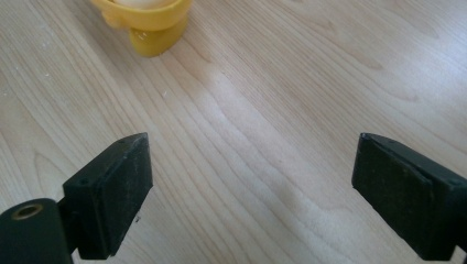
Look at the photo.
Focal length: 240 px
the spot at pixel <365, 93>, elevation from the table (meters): 0.000
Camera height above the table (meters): 0.151
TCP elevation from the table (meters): 0.042
